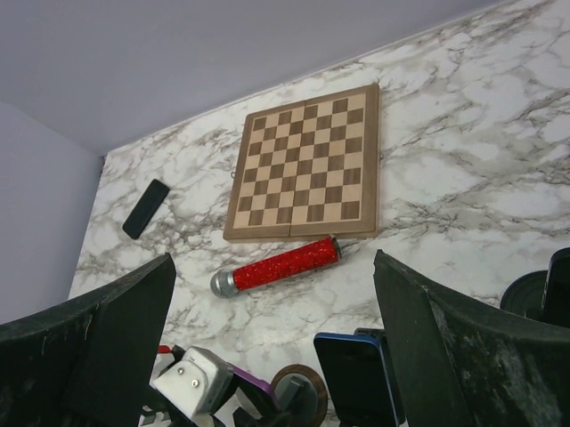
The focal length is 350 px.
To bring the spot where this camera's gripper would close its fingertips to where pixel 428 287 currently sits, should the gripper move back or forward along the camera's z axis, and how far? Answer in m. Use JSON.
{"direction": "back", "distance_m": 0.048}

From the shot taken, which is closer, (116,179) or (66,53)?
(66,53)

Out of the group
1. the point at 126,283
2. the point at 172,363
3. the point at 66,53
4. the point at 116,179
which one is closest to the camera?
the point at 126,283

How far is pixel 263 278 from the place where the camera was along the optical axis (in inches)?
22.64

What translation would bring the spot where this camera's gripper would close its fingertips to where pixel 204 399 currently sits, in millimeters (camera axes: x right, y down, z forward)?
(-60, 127, 127)

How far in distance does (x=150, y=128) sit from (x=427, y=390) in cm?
98.5

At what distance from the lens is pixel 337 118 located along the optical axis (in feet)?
2.116

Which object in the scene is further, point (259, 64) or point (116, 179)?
point (116, 179)

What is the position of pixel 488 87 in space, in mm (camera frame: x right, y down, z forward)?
(325, -207, 560)

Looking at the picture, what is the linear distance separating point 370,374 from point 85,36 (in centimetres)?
79.7

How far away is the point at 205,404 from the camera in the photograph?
11.03 inches

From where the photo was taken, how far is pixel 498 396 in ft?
0.205

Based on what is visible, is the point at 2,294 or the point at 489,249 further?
the point at 2,294

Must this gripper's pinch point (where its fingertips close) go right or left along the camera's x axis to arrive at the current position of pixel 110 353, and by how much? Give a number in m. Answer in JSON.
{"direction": "left", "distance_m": 0.043}

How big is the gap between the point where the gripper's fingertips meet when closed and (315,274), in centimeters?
43.2

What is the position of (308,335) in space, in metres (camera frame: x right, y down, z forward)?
(0.032, 0.185, 0.537)

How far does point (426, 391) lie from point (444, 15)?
73.8 centimetres

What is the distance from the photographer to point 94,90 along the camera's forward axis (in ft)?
2.700

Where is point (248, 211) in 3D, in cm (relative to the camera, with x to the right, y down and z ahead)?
(-7.2, -0.8, 65.6)

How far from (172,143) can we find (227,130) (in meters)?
0.175

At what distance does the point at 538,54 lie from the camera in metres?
0.543

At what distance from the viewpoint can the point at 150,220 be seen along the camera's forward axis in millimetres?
813

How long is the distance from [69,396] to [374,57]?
2.454ft

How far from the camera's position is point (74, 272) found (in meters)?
0.911

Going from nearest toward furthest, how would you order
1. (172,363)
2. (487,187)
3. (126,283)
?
(126,283) < (172,363) < (487,187)

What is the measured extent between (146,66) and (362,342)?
727 millimetres

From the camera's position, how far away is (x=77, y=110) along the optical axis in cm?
88.3
